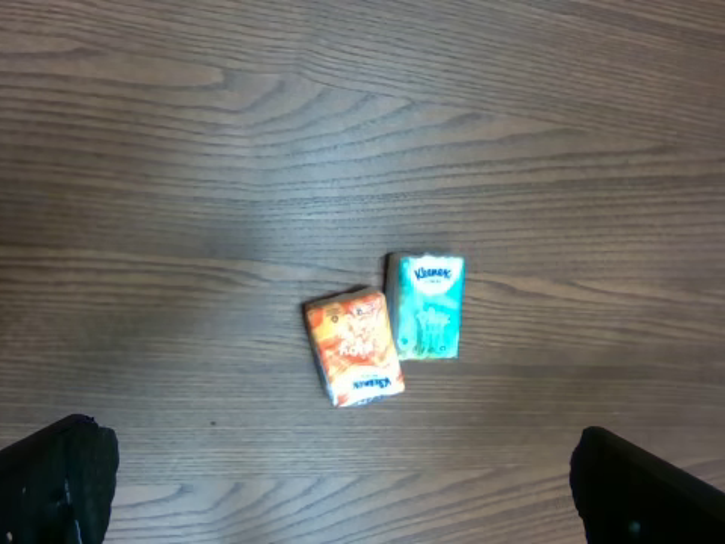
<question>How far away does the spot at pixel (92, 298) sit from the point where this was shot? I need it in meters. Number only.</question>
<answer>0.304</answer>
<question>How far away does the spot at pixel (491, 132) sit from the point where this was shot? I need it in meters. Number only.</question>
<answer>0.369</answer>
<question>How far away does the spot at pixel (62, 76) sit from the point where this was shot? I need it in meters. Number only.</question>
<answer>0.282</answer>
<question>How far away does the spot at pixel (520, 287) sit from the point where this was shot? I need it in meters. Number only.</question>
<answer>0.396</answer>
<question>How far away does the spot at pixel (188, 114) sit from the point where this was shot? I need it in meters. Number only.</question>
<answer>0.305</answer>
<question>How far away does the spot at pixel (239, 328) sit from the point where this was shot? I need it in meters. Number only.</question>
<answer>0.335</answer>
